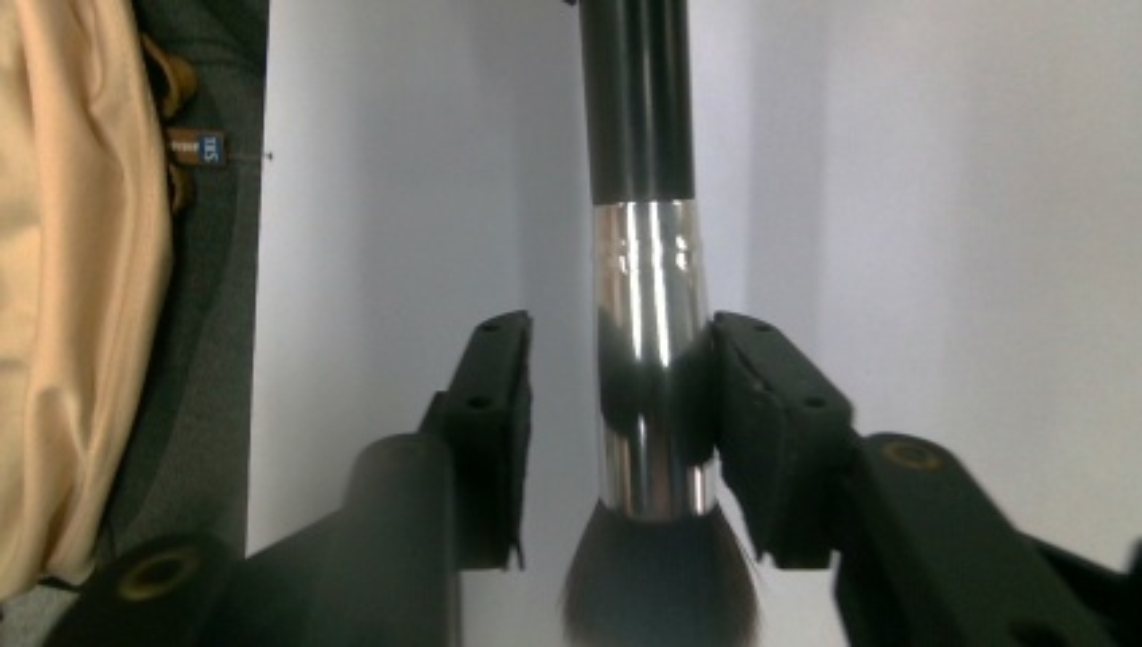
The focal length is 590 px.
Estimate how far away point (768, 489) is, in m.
0.08
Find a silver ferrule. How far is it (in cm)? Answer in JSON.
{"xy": [653, 335], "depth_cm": 9.1}
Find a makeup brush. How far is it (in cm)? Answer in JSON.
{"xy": [661, 578], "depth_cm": 8.7}
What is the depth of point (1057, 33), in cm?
15.7
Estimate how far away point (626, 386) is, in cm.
9.3
